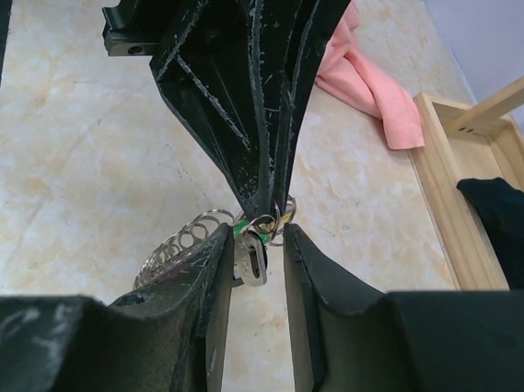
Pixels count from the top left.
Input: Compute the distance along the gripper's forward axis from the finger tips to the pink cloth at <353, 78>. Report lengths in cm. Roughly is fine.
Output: 32
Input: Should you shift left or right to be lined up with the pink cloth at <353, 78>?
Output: right
